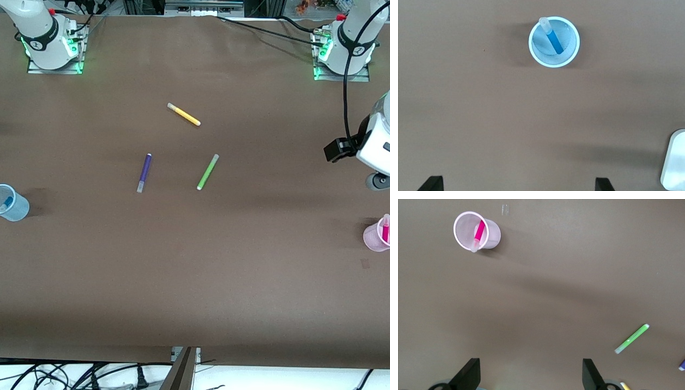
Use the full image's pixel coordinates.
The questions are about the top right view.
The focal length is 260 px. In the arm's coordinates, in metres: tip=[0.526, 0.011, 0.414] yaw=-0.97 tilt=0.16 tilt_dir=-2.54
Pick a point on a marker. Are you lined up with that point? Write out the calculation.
Marker: pixel (550, 38)
Where the gripper would land: (531, 65)
Gap right in the picture ≈ 0.038 m
Gap up in the picture ≈ 0.064 m
Picture right, in the arm's axes = (cos(yaw), sin(yaw)) = (cos(-0.97), sin(-0.97)) = (0.565, -0.825)
Picture up, in the arm's axes = (-sin(yaw), cos(yaw)) = (0.825, 0.565)
Move = gap right * picture right + gap up * picture up = 0.038 * (0.565, -0.825) + 0.064 * (0.825, 0.565) = (0.074, 0.005) m
Target = tip + move = (0.526, 0.011) + (0.074, 0.005) = (0.600, 0.016) m
Distance to move = sqrt(0.074^2 + 0.005^2) = 0.074 m
Lined up (within 0.02 m)? 0.074 >= 0.02, so no
